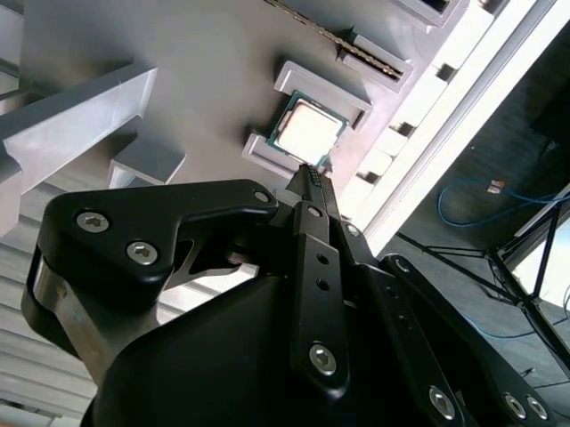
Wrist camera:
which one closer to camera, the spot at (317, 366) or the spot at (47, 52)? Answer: The spot at (317, 366).
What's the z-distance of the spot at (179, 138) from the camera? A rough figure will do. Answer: 23 cm.
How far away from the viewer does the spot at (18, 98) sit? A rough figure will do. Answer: 20 cm.
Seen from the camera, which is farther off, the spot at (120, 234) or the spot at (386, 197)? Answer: The spot at (386, 197).
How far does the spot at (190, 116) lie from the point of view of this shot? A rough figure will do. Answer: 23 cm.
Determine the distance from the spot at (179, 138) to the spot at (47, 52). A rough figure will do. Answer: 9 cm.
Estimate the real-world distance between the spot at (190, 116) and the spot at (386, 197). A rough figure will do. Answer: 15 cm.
